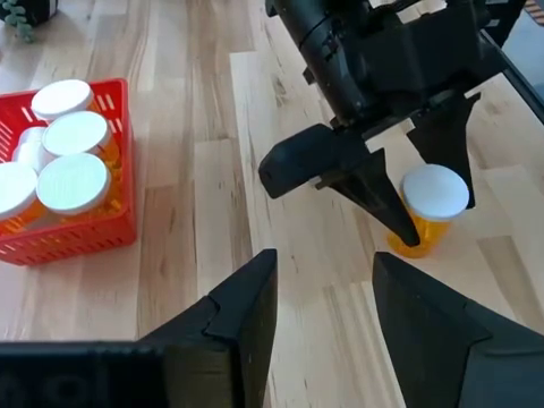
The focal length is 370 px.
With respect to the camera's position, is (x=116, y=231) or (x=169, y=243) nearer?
(x=116, y=231)

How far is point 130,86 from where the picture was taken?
419 mm

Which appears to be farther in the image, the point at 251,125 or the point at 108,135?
the point at 251,125

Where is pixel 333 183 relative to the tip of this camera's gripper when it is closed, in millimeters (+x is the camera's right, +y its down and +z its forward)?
(26, -35, 150)

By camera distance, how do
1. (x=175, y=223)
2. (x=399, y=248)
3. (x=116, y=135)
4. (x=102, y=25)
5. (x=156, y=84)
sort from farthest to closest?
(x=102, y=25) > (x=156, y=84) > (x=116, y=135) > (x=175, y=223) > (x=399, y=248)

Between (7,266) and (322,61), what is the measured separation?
0.924 feet

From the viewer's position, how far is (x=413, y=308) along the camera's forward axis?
0.248 ft

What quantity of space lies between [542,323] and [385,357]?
0.390ft

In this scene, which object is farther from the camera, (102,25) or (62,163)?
(102,25)

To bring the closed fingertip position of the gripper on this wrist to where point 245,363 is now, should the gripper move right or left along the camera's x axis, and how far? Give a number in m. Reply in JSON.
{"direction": "left", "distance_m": 0.023}

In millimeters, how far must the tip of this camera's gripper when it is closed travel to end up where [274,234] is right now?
194

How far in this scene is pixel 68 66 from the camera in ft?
1.461

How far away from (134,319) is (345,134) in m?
0.194

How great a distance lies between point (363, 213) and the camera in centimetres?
30.9

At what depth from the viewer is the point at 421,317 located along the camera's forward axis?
0.237 ft

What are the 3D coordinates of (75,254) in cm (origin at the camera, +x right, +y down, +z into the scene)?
(-15.1, 3.9, 29.1)

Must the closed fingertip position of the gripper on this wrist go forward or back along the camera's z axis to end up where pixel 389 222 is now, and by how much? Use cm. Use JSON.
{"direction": "forward", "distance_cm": 13.7}

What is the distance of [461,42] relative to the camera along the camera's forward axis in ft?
0.608

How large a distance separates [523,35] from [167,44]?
2539mm

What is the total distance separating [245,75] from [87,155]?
0.219 meters

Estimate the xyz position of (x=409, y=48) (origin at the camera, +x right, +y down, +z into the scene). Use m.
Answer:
(0.071, -0.080, 0.183)

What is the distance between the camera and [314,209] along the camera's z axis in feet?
1.030

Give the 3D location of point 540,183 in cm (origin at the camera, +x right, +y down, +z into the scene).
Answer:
(24.6, -1.9, 31.8)

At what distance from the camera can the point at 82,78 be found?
43.0 cm

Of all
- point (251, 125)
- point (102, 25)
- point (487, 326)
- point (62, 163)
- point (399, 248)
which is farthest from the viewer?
point (102, 25)

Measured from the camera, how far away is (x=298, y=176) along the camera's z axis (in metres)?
0.207

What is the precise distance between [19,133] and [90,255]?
135 mm
